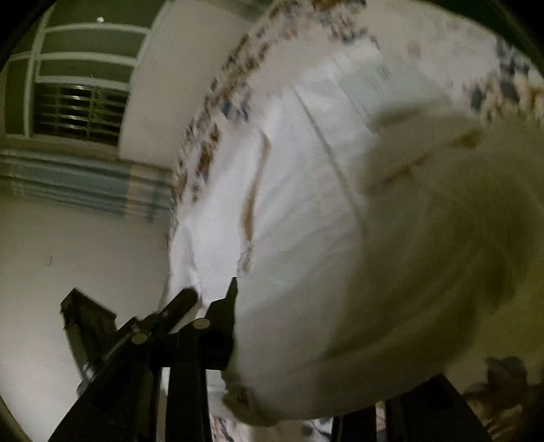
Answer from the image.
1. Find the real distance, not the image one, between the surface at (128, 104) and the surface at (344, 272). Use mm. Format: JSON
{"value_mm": 1647}
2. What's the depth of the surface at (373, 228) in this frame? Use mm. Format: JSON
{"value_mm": 156}
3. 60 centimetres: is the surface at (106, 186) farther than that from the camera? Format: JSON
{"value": true}
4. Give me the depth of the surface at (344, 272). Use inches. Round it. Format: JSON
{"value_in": 6}
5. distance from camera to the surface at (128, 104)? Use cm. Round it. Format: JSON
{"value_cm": 102}
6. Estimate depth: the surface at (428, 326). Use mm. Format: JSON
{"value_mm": 98}
